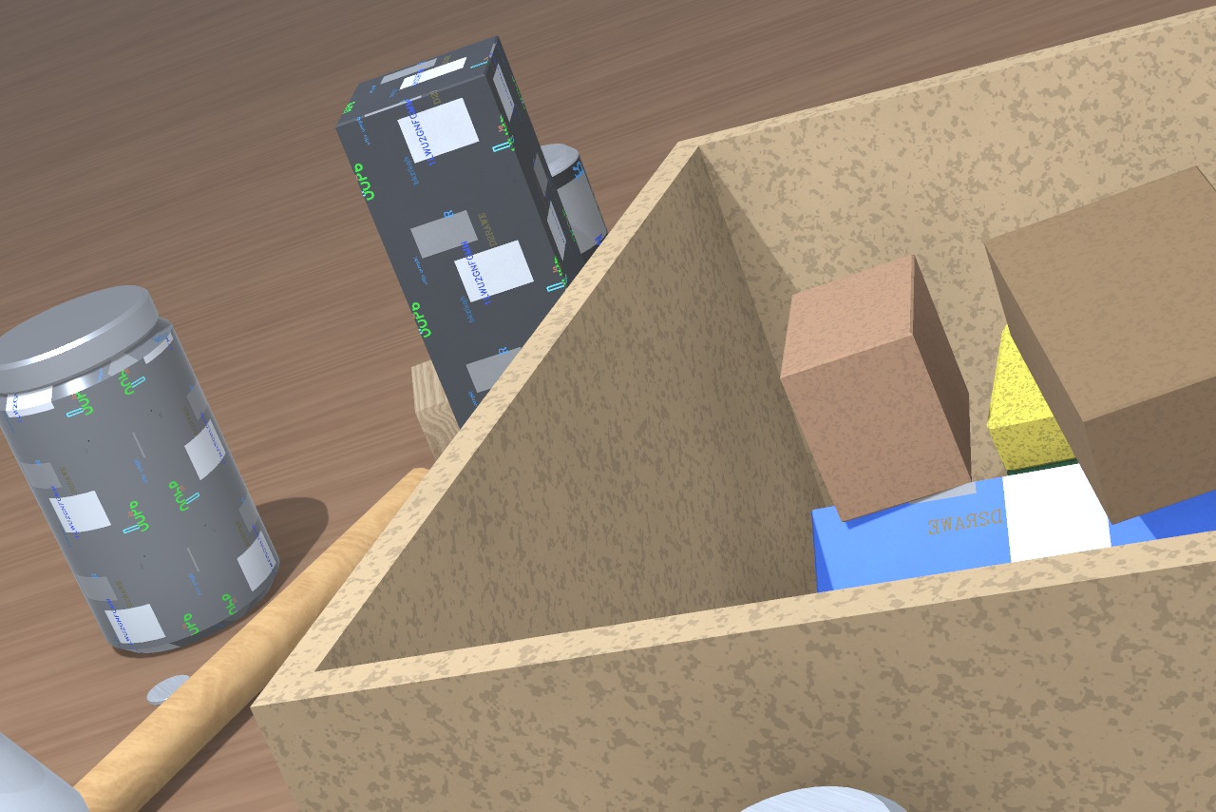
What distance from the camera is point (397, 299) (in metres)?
1.39

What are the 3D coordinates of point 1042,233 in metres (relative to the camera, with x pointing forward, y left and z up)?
(0.731, -0.145, 0.057)

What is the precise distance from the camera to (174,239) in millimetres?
1764

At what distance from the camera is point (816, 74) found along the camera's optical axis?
1.53 m

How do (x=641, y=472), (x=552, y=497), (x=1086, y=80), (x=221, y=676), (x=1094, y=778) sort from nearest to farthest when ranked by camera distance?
(x=1094, y=778), (x=552, y=497), (x=641, y=472), (x=1086, y=80), (x=221, y=676)

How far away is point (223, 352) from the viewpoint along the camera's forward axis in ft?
4.67

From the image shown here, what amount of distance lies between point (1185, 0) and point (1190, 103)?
2.168ft

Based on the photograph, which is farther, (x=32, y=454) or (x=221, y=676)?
(x=32, y=454)

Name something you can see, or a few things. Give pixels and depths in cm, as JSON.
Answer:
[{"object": "coin", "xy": [165, 689], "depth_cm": 96.8}]

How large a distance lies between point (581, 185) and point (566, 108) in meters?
0.68

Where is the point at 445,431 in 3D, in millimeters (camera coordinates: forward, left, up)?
(1061, 79, -12)

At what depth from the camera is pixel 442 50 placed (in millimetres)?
2086

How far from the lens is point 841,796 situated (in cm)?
46.4

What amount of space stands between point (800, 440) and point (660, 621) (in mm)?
388

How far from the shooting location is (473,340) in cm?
92.8

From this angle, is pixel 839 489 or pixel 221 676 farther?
pixel 221 676

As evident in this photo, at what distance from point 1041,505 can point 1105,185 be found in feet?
0.42

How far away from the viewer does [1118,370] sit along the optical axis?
2.146 ft
